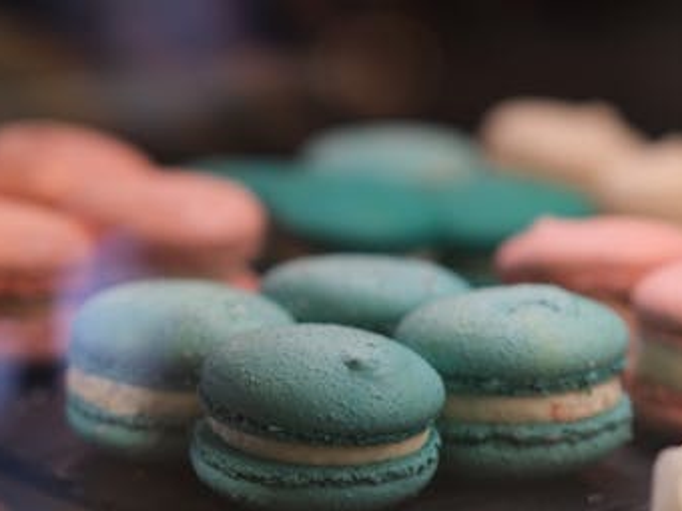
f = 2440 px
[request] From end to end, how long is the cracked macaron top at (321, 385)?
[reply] 4.4 centimeters
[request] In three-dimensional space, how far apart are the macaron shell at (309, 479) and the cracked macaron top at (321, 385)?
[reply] 1.8 centimeters
